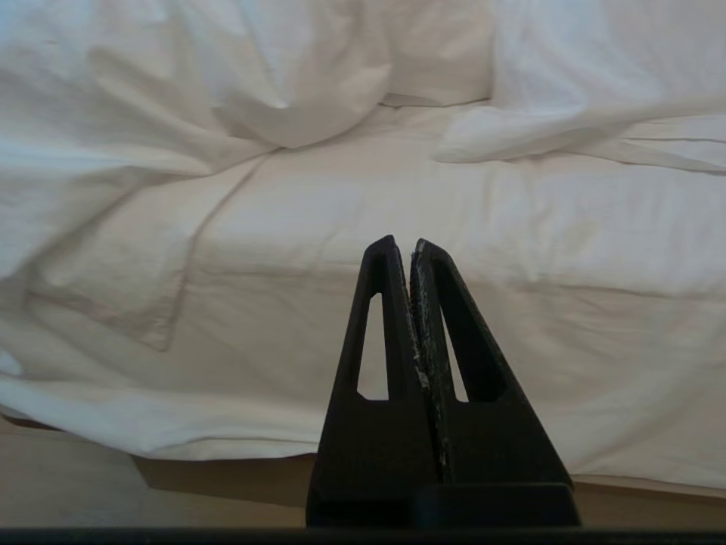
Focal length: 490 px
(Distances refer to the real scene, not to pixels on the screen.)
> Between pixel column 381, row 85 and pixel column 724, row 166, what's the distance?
About 0.304 m.
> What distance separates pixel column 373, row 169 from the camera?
About 0.438 m.
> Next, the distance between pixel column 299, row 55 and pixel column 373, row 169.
About 0.110 m.
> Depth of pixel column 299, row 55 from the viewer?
About 0.395 m.
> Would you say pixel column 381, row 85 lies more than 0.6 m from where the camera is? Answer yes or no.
No.
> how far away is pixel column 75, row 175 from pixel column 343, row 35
About 0.250 m.
